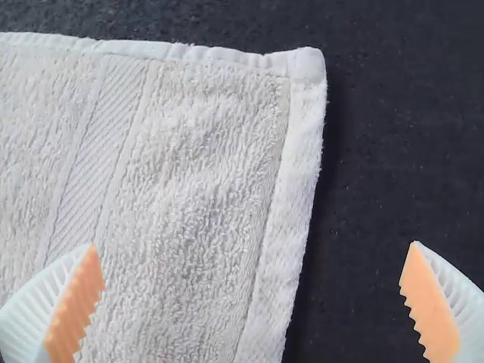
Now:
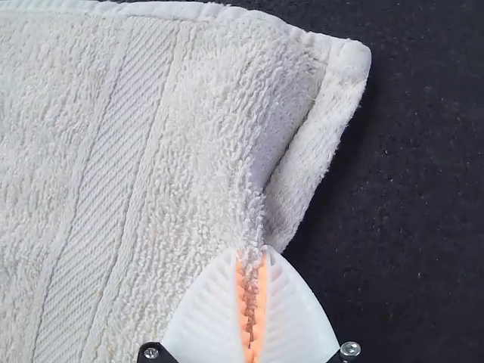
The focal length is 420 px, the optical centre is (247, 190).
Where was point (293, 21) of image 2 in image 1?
[258, 47]
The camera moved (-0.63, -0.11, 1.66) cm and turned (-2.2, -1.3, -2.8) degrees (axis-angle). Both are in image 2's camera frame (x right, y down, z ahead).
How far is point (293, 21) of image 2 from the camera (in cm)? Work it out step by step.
Match in image 1: (258, 47)
Lens distortion: too large to triangulate
Estimated depth ≈ 14.8 cm
